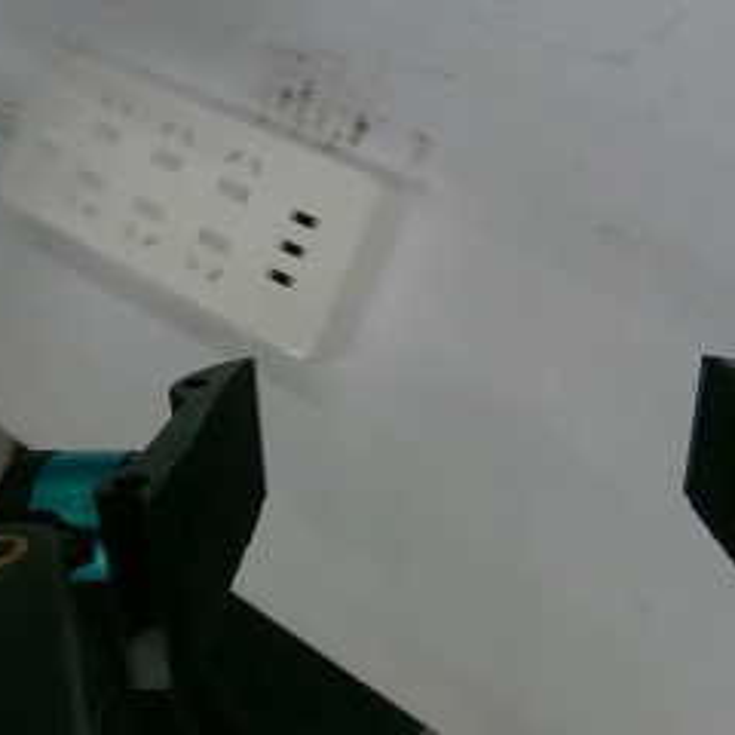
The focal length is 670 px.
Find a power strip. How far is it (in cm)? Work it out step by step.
Location: (243, 222)
Edge pixels: (157, 287), (233, 113)
Size in pixels = sqrt((233 - 157)^2 + (287 - 113)^2) = 190 px
Real size: about 9.0 cm
Depth = focal length * real size / size in pixels = 670 * 9.0 / 190 = 31.7 cm
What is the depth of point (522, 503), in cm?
28.8
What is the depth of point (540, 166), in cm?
28.6
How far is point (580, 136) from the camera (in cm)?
28.0
